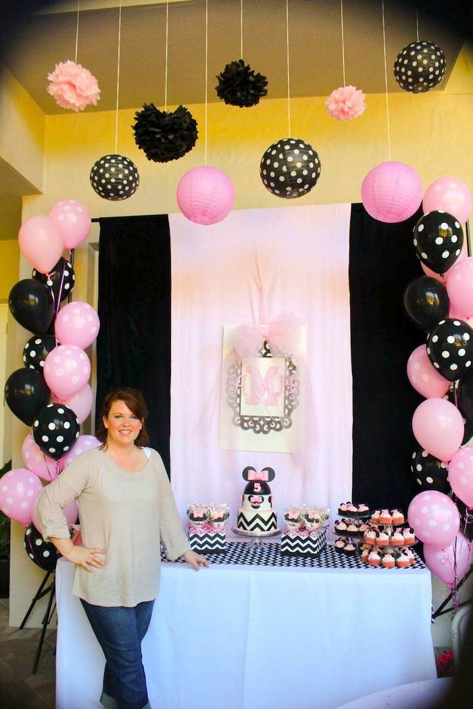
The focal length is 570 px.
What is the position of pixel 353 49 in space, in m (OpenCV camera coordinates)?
(0.62, -1.63, 3.02)

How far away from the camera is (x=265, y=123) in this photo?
11.5ft

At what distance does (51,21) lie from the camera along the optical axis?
2820mm

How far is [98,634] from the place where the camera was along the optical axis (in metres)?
2.07

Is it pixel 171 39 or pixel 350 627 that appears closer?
pixel 350 627

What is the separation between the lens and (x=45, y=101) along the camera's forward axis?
11.6 feet

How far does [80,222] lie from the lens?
3104mm

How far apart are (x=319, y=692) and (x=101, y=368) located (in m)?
1.97

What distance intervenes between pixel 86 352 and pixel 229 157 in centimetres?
148

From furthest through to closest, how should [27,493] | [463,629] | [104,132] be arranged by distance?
[104,132]
[27,493]
[463,629]

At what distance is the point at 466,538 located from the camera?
2.61m

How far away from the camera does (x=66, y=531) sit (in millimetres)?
2057

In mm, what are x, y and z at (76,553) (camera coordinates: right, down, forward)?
(-573, 712, 2033)

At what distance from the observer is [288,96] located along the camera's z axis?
3.35m

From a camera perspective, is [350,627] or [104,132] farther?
[104,132]

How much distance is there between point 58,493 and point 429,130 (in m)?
2.87

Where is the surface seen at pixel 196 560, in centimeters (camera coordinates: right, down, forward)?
(-17, 86, 236)

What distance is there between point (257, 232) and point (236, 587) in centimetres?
188

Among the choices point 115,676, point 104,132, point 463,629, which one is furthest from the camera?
point 104,132

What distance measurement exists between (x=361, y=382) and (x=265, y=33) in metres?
1.89

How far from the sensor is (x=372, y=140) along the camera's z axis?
3.42 metres

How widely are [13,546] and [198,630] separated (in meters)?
1.63
